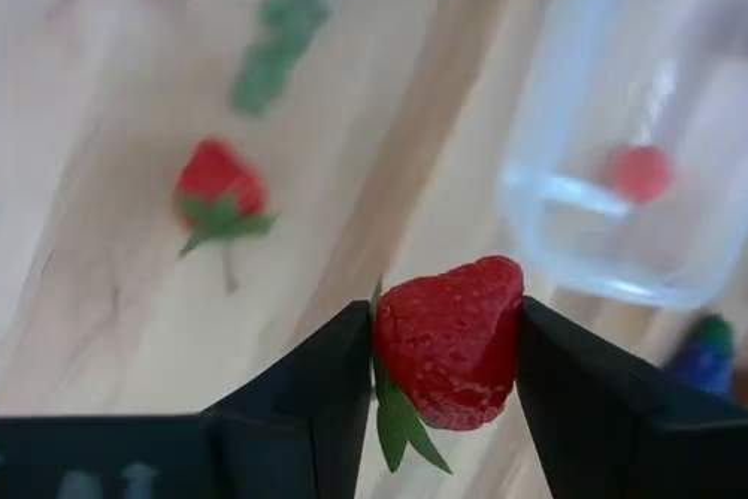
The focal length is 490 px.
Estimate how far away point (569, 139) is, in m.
0.235
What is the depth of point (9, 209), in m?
0.166
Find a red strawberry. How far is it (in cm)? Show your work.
Location: (447, 312)
Endpoints: (448, 272), (448, 428)
Apparent span = 428 − 272 = 156 px
Real span ≈ 2.9 cm
Depth = focal length × real span / apparent span = 490 × 2.9 / 156 = 9.1 cm
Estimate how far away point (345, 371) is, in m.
0.073
